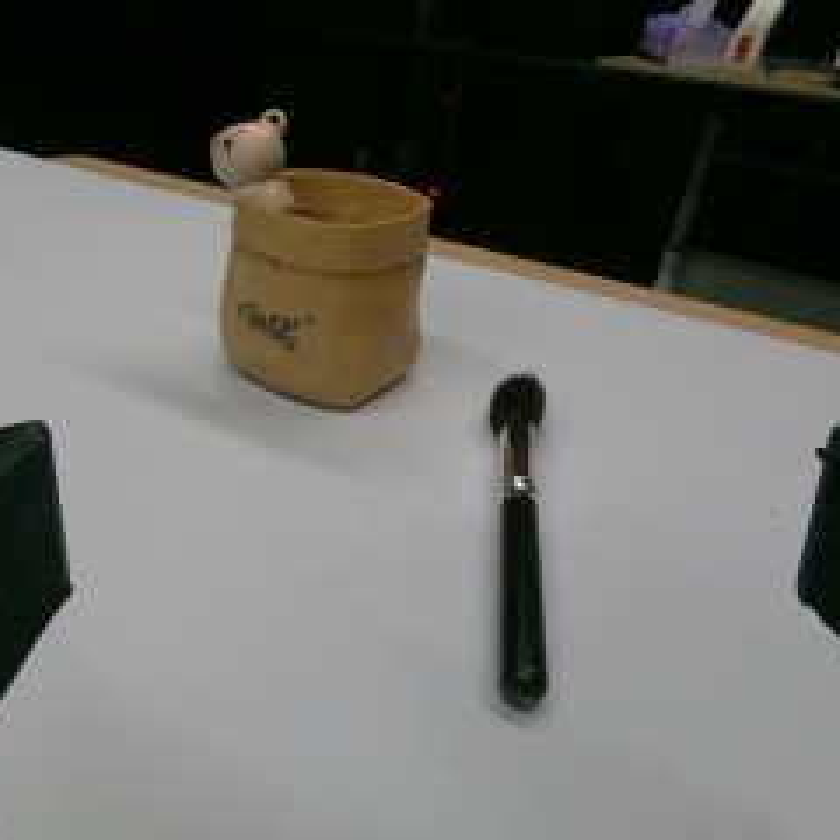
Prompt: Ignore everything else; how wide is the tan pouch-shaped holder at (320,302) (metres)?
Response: 0.078

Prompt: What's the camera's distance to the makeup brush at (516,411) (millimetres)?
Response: 285

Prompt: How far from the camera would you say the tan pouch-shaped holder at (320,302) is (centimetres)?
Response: 28.2

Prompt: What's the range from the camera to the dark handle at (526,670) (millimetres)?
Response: 182

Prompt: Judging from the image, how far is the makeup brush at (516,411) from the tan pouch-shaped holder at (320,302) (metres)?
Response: 0.083

